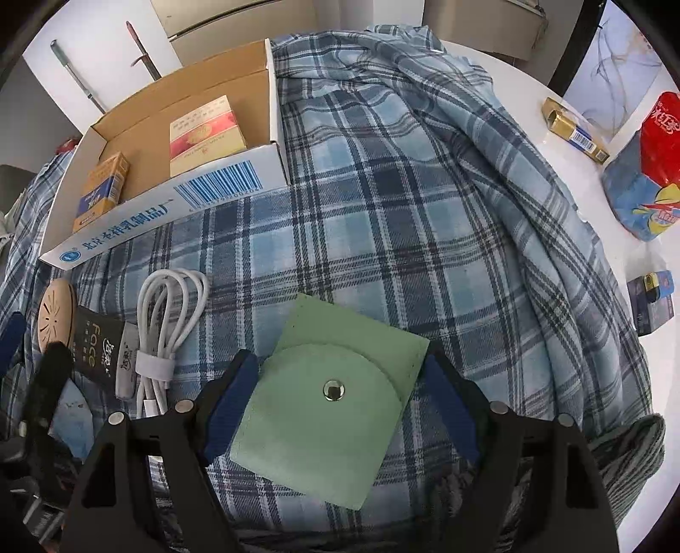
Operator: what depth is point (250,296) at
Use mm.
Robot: 136 mm
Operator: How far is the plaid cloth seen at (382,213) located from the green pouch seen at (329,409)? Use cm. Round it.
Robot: 11 cm
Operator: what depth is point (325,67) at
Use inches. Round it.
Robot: 8 in
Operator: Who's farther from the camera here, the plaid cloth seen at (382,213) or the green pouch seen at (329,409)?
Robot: the plaid cloth
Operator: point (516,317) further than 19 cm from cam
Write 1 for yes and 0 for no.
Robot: 0
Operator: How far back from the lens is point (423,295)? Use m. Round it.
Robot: 0.13 m
